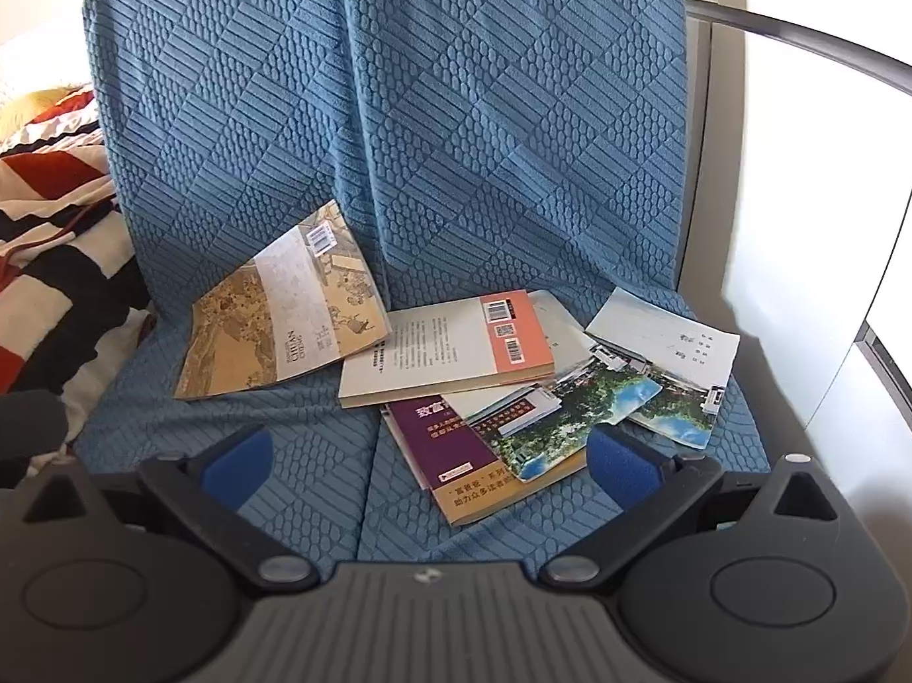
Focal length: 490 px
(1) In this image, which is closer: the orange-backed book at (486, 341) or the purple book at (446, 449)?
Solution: the purple book
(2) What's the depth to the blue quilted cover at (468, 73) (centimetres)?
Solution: 43.6 centimetres
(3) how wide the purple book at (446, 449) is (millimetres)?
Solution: 56 millimetres
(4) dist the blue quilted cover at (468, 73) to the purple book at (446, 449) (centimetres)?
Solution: 35.0 centimetres
